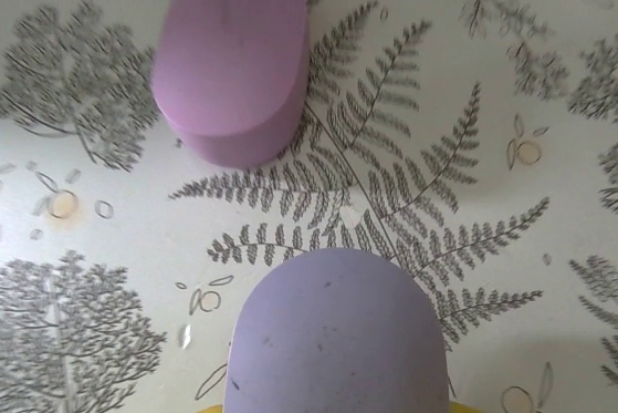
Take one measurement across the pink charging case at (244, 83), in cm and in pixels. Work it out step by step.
Physical size ≈ 4.1 cm
Edge pixels: (153, 83), (306, 83)
Size in pixels = 306 − 153 = 153 px
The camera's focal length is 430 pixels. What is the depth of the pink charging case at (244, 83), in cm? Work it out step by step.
Distance from the camera = focal length × physical size / size in pixels = 430 × 4.1 / 153 = 11.5 cm
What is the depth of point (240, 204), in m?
0.131
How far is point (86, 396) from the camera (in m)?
0.117
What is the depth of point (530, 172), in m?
0.129
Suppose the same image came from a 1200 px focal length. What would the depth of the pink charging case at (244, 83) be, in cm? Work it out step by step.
Distance from the camera = focal length × physical size / size in pixels = 1200 × 4.1 / 153 = 32.2 cm
